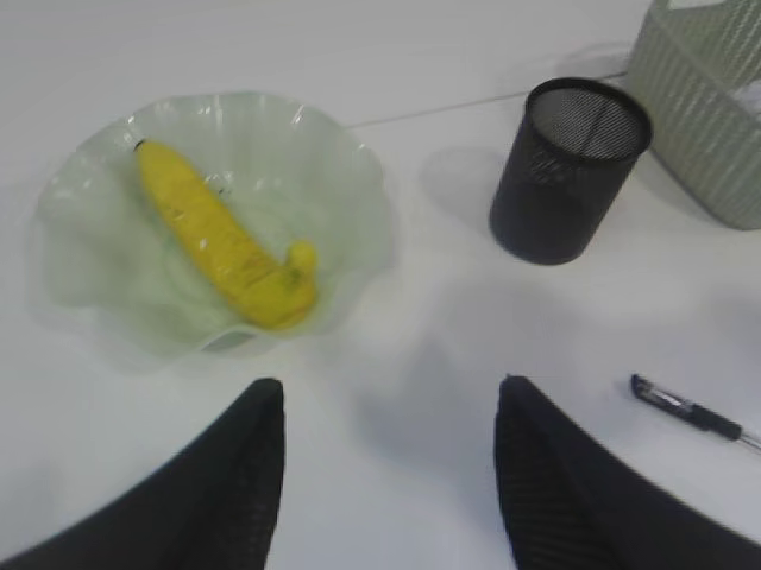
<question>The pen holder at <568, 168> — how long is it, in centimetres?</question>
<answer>~13.2cm.</answer>
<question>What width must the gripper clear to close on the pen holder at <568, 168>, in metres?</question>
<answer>~0.075m.</answer>
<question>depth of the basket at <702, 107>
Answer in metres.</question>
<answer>~0.443m.</answer>
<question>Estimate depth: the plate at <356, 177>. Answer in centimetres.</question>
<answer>~41.7cm.</answer>
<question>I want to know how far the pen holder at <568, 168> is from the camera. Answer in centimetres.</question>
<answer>~37.1cm.</answer>
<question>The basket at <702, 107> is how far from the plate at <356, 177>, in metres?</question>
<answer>~0.266m.</answer>
